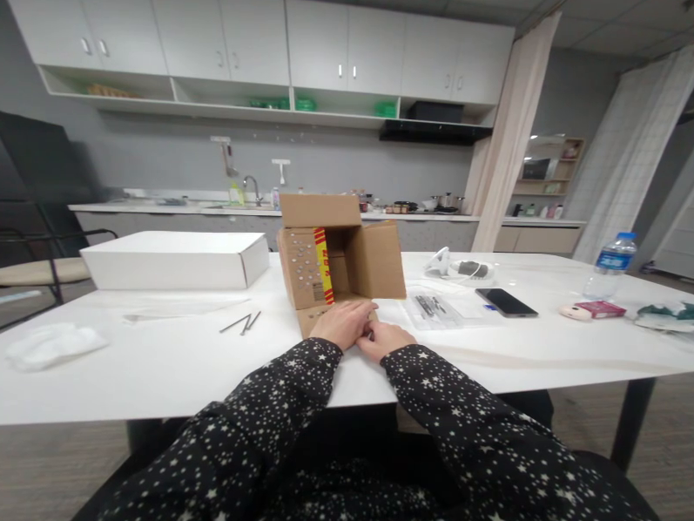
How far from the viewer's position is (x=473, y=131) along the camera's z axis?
7.437 ft

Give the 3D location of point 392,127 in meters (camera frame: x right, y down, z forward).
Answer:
(0.372, -1.377, 2.206)

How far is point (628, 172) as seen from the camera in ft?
7.12

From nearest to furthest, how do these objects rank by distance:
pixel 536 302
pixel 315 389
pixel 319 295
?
1. pixel 315 389
2. pixel 319 295
3. pixel 536 302

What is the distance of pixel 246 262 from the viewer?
2.420 feet

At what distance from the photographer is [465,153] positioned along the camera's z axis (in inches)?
103.74

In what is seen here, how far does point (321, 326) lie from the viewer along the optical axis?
431 mm

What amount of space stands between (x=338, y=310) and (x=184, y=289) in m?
0.52

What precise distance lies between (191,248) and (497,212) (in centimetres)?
227.6

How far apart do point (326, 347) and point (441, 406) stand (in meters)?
0.18

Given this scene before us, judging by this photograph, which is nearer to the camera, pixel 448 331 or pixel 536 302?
pixel 448 331

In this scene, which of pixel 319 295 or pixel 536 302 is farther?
pixel 536 302

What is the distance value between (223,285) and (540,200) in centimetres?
364.9

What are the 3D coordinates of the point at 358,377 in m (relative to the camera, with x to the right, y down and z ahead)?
(0.018, 0.224, 0.380)

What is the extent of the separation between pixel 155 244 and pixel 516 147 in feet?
7.86

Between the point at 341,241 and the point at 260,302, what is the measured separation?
0.891 feet

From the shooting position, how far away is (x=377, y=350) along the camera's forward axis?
1.292 ft

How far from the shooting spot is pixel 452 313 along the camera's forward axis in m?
0.57

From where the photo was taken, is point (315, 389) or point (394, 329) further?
point (394, 329)

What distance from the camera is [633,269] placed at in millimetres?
3496

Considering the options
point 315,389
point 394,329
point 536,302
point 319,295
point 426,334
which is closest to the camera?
point 315,389

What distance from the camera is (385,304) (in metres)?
0.64

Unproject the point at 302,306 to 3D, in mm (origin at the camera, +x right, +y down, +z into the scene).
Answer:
(-82, 116, 522)
